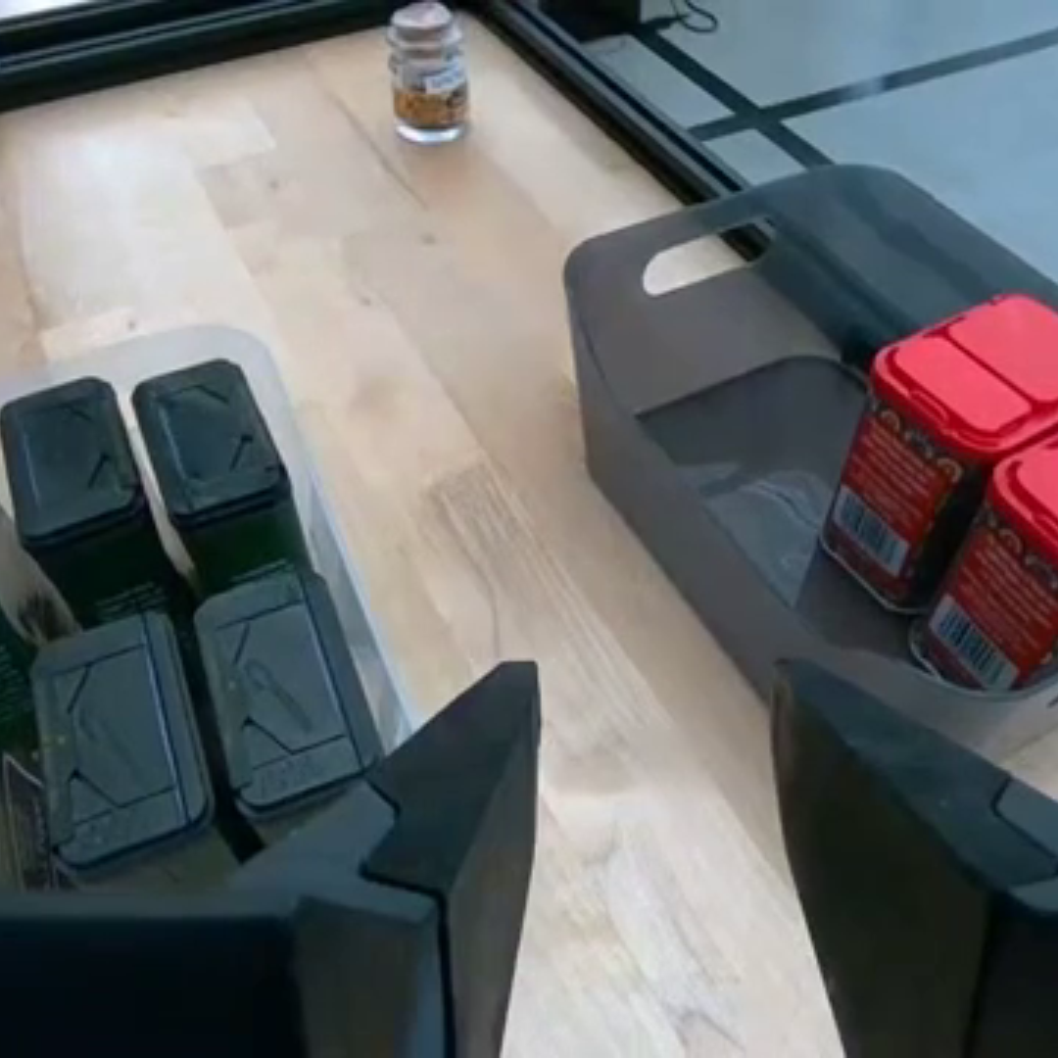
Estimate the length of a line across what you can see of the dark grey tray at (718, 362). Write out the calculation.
Physical span: about 16.0 cm
Edges: (744, 670), (1028, 269)
Span in pixels = sqrt((1028 - 744)^2 + (670 - 269)^2) = 491 px
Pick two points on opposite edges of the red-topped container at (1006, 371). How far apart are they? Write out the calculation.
Physical span: about 10.0 cm
Edges: (832, 553), (1053, 312)
Span in pixels = sqrt((1053 - 832)^2 + (553 - 312)^2) = 327 px
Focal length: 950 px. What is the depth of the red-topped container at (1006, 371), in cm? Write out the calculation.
Depth = focal length * physical span / span in pixels = 950 * 10.0 / 327 = 29.1 cm
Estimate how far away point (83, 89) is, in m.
0.55
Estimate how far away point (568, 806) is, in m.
0.28
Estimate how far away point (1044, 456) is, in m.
0.25
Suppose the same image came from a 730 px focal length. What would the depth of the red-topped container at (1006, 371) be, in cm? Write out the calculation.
Depth = focal length * physical span / span in pixels = 730 * 10.0 / 327 = 22.3 cm
